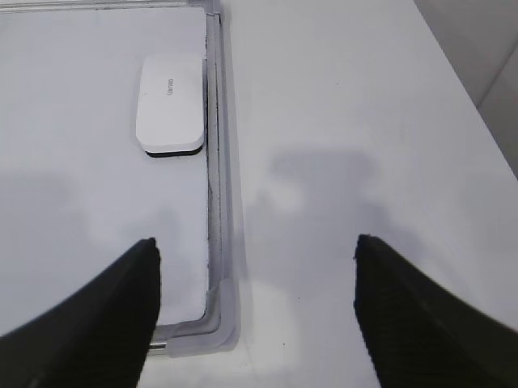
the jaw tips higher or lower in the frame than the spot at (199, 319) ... higher
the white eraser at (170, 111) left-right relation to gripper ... left
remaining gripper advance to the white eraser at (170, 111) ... 10.5 in
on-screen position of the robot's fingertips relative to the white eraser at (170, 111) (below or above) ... below
